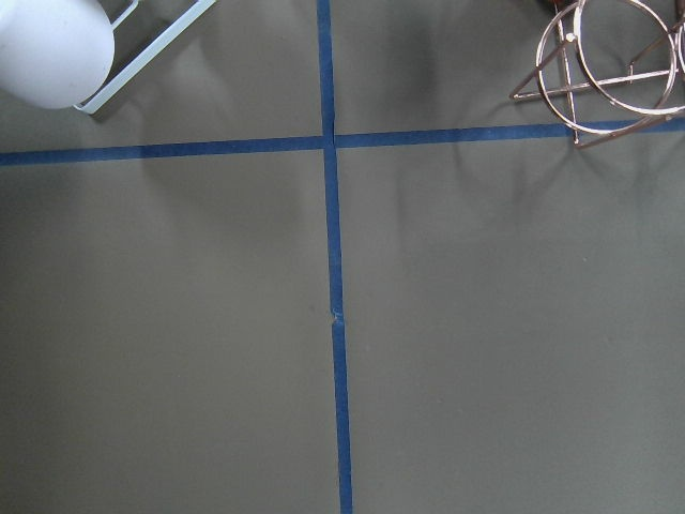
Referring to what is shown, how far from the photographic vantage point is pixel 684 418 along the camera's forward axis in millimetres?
381

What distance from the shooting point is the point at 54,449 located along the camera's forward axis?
0.400m

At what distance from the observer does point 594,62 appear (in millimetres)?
365

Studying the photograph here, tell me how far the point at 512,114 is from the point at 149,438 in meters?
0.377

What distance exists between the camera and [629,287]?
0.376 m

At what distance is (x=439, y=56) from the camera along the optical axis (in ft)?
1.210

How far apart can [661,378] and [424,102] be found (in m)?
0.278

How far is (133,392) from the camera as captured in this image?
0.395 meters

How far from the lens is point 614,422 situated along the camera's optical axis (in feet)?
1.258

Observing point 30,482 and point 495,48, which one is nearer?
point 495,48

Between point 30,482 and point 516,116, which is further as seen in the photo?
point 30,482

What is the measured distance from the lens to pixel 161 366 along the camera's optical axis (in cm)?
39.3

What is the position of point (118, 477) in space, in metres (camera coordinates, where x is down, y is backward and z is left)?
(0.175, -0.400, 0.181)

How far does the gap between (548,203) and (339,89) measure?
179 mm

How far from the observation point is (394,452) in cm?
39.1

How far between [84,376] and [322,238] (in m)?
0.220

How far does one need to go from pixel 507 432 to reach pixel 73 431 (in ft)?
1.131

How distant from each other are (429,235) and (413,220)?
1.7 centimetres

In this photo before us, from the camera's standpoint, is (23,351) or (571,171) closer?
(571,171)

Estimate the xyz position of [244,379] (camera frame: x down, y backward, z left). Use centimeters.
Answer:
(9.4, -39.1, 7.7)

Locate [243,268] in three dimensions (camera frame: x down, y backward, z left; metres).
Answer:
(0.006, -0.385, 0.077)
